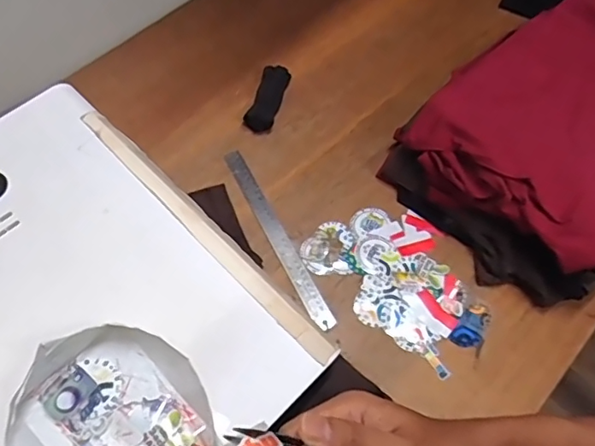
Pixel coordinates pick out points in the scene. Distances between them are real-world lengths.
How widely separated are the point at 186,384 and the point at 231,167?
1.380 feet

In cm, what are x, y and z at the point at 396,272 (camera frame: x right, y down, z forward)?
(14.3, 7.3, 79.7)

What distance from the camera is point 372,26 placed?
99.9cm

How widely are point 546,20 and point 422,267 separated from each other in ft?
1.54

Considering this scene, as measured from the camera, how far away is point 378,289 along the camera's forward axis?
31.09 inches

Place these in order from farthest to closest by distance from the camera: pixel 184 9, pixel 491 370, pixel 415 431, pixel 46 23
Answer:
pixel 46 23
pixel 184 9
pixel 491 370
pixel 415 431

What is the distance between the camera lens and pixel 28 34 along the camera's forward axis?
4.426 feet

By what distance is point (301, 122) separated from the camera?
0.92 m

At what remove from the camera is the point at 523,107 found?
91.4 centimetres

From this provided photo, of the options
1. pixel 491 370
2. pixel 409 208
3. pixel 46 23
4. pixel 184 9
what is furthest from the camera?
pixel 46 23

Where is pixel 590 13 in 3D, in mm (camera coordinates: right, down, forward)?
(486, -348, 917)

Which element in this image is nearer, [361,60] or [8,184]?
[8,184]

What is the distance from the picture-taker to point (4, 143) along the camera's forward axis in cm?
65.4

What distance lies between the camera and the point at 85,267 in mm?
610

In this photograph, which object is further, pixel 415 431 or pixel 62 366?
pixel 62 366

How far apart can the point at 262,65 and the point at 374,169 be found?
277 millimetres

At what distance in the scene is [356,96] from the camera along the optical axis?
0.95 meters

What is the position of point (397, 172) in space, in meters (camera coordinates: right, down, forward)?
(0.154, -0.078, 0.839)

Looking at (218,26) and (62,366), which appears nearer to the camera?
(62,366)

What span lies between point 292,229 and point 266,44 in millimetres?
359

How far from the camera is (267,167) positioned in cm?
86.8

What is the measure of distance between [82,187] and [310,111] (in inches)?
16.81

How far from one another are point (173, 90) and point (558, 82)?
2.153 ft
